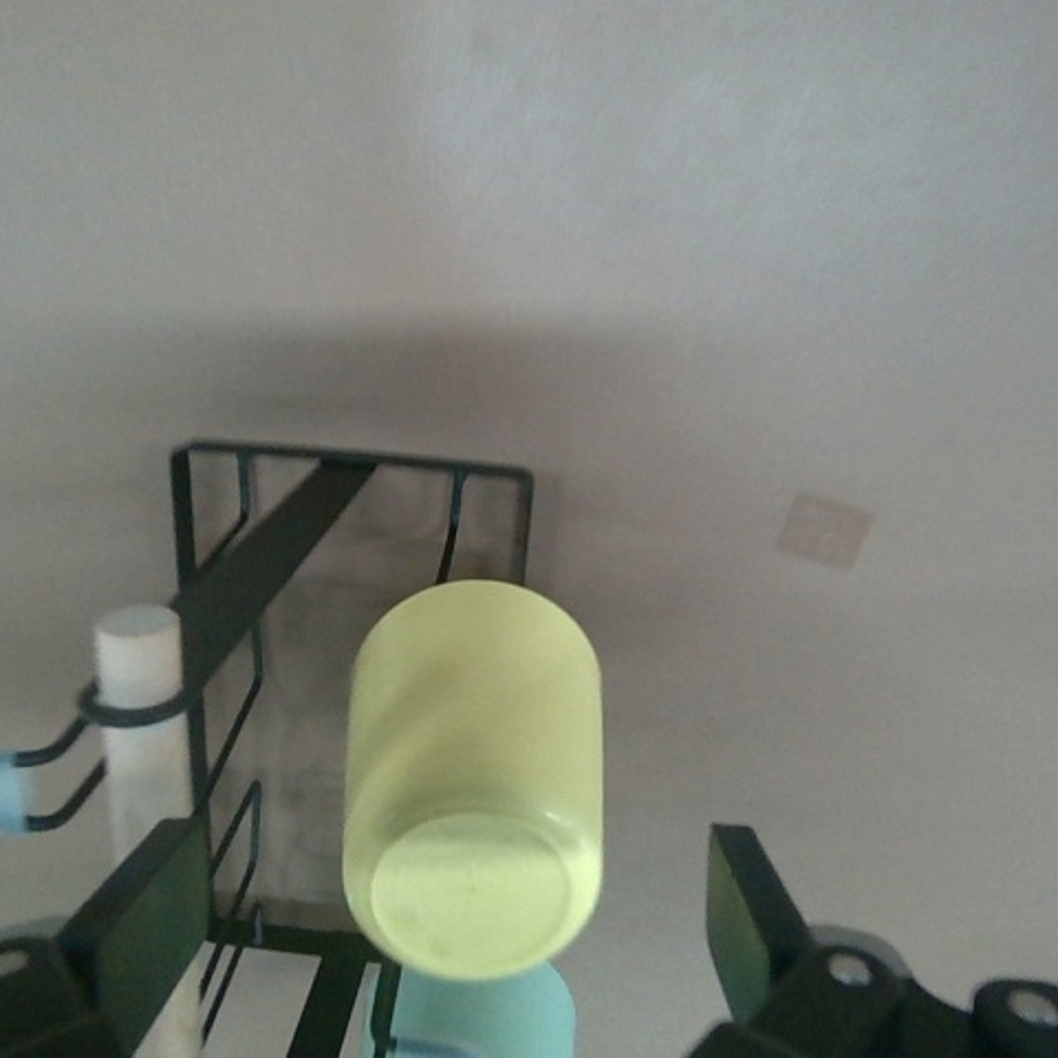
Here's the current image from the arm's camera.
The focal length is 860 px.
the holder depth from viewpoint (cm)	30.1
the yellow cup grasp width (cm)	6.5
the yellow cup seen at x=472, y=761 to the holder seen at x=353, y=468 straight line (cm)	13.6
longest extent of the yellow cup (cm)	10.3
